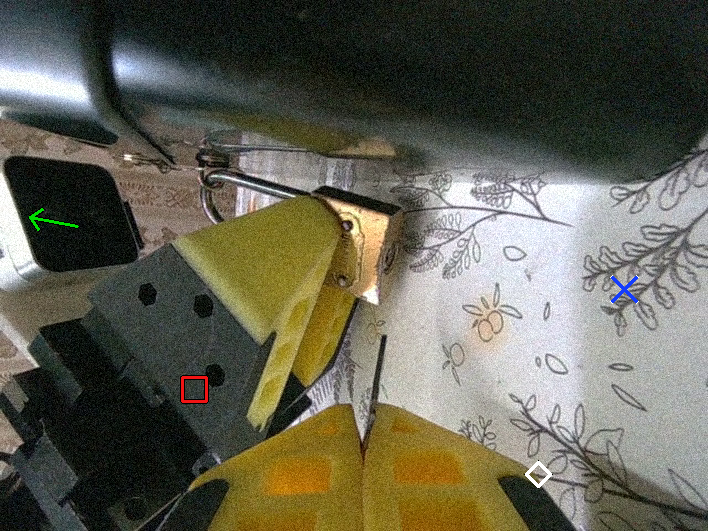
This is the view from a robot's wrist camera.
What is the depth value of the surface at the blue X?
6.6 cm, roughly.
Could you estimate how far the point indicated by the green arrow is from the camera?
About 13.6 cm from the camera.
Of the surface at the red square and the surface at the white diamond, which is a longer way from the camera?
The surface at the red square, by depth.
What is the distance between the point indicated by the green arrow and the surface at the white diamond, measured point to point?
Somewhere around 15.8 cm.
